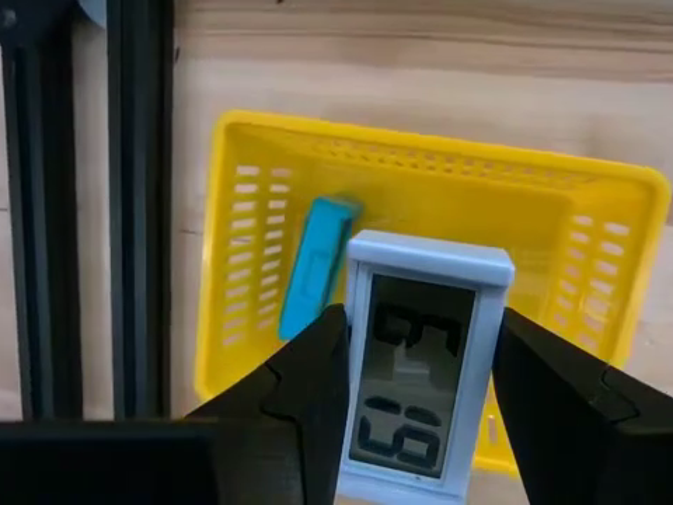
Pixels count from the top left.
Getting the teal stick at pixel (316,267) to the yellow tray at pixel (628,267) means moving it which way on screen, right or left?
a) left
b) right
Answer: b
Is the teal stick at pixel (316,267) positioned nearer to the camera than the small white digital clock at pixel (425,379), or farther away from it? Select closer or farther.
a) farther
b) closer
Answer: a
In camera depth, does carrying the yellow tray at pixel (628,267) to the small white digital clock at pixel (425,379) take it farther from the lens or closer to the lens?
a) closer
b) farther
Answer: a
